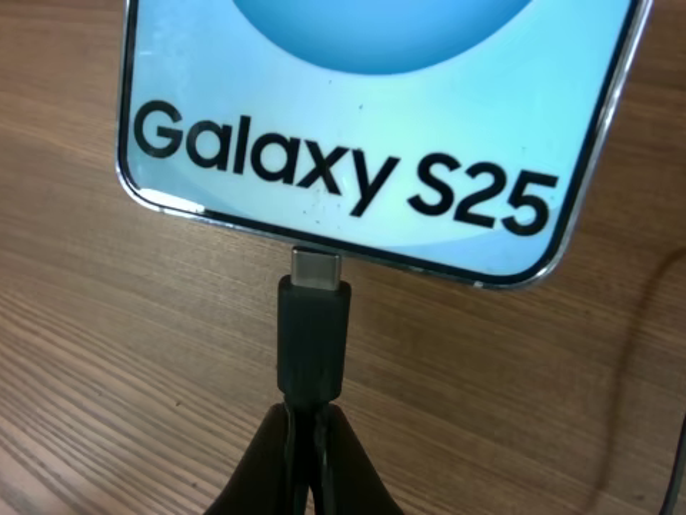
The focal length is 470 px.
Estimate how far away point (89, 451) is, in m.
0.33
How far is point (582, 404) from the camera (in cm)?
25.6
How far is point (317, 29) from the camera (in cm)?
6.7
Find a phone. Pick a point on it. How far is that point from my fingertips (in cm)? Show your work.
Where the fingertips would meet: pixel (306, 426), depth ≈ 9.5 cm
Phone: pixel (376, 129), depth ≈ 6.8 cm
Ahead = object depth - fingertip depth = 6.8 - 9.5 = -2.7 cm
Right of the fingertips ≈ 1.0 cm
Down from the fingertips ≈ -5.3 cm
Total distance = √(ahead² + right² + down²) = √((-2.7)² + 1.0² + (-5.3)²) = 6.0 cm
